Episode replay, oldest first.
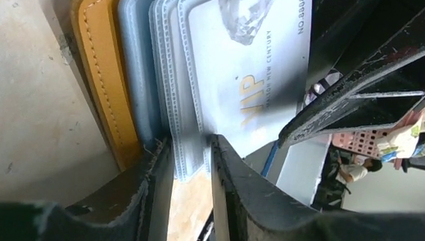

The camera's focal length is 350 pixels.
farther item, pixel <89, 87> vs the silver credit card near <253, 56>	the silver credit card near <253, 56>
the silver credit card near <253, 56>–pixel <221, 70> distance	1.5 cm
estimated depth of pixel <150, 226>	10.2 cm
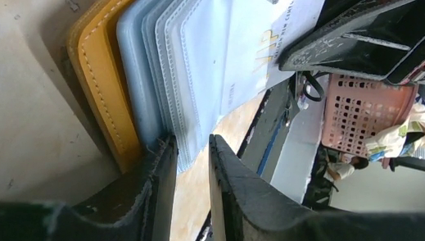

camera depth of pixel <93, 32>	9.1 cm
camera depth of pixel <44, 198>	9.8 cm
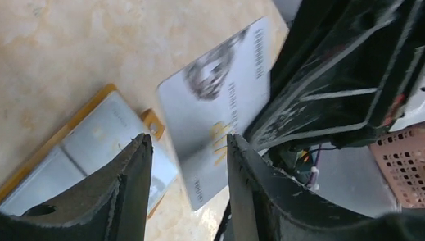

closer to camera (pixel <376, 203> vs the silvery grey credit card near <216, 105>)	the silvery grey credit card near <216, 105>
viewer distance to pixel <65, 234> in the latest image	4.9 cm
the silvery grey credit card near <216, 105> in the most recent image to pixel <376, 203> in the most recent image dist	78.4 cm
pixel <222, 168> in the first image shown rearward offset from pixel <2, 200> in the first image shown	2.6 cm
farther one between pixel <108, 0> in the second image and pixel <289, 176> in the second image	pixel <289, 176> in the second image
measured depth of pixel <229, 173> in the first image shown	10.2 cm
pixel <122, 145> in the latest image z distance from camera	27.8 cm
